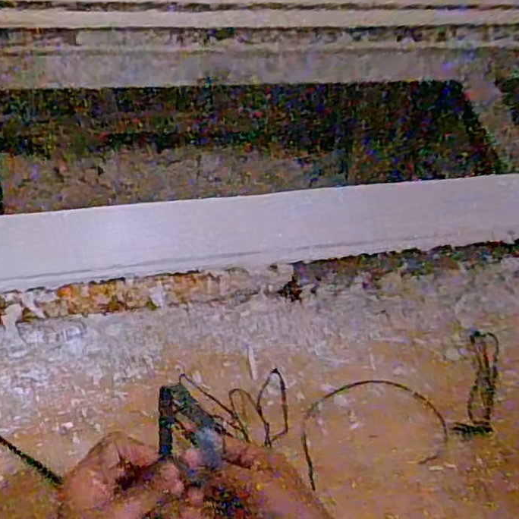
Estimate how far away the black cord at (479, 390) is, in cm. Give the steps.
Edge pixels: (484, 331), (471, 437)
Real size ≈ 10.9 cm
Size in the image = √((484 - 471)² + (437 - 331)²) = 107 px
Focal length ≈ 590 px
Depth = focal length × real size / size in the image = 590 × 10.9 / 107 = 60.1 cm
